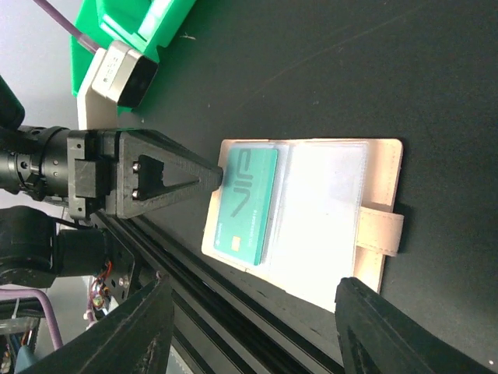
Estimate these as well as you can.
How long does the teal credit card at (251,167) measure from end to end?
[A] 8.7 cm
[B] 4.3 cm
A
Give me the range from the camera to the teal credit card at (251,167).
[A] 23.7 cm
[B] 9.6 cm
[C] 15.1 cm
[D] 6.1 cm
A
